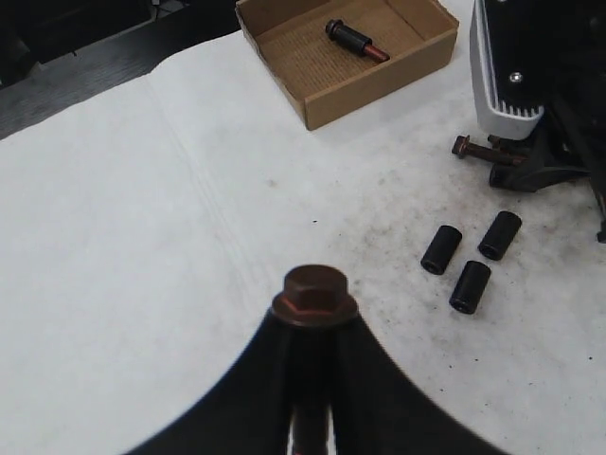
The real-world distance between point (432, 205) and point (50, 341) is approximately 30.9 cm.
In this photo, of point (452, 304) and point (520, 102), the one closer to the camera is point (520, 102).
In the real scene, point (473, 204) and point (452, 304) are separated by 8.7 cm, point to point.
